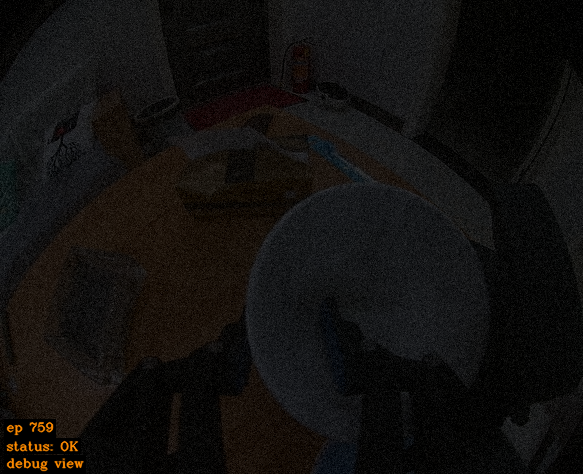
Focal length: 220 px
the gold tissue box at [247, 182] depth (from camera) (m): 0.224
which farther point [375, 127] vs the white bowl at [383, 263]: point [375, 127]
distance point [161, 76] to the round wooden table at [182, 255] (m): 1.475
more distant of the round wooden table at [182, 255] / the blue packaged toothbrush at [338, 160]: blue packaged toothbrush
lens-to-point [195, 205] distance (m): 0.248
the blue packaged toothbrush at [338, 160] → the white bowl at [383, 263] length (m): 0.249
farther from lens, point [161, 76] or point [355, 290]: point [161, 76]
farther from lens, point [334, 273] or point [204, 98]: point [204, 98]
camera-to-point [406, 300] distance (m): 0.131
